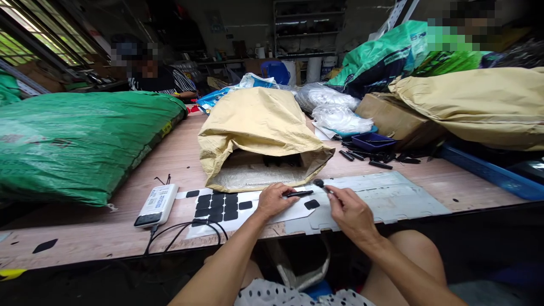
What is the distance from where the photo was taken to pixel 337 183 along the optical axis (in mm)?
431

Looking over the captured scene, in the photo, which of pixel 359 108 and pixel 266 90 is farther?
pixel 359 108

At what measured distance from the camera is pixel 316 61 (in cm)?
314.3

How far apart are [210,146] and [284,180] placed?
291mm

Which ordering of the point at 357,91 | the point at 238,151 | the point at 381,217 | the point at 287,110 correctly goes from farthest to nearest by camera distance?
the point at 357,91 > the point at 238,151 > the point at 287,110 > the point at 381,217

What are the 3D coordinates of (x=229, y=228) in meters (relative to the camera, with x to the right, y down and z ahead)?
(-0.112, 0.259, 0.335)

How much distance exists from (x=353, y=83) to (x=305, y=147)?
0.640 m

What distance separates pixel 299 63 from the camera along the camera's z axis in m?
3.182

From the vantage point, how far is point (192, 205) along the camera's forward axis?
1.317 ft

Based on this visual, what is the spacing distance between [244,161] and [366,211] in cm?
42.1

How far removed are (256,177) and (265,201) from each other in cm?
13.9

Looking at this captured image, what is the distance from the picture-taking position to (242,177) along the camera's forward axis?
0.472 metres

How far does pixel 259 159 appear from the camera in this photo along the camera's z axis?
53.7cm

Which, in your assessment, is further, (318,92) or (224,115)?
(318,92)

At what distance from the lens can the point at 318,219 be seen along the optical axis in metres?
0.344

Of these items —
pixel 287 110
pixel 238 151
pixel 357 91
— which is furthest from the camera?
pixel 357 91

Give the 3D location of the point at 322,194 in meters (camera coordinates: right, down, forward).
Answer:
(0.145, 0.170, 0.396)

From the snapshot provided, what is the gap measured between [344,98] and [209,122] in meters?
0.699

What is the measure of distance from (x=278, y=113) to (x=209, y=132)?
26.8 cm

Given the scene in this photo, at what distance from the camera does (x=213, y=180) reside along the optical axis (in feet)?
1.496

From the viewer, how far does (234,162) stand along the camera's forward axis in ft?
1.741

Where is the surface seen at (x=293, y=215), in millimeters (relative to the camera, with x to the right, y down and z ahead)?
(52, 224, 354)

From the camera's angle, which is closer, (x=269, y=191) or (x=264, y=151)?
(x=269, y=191)
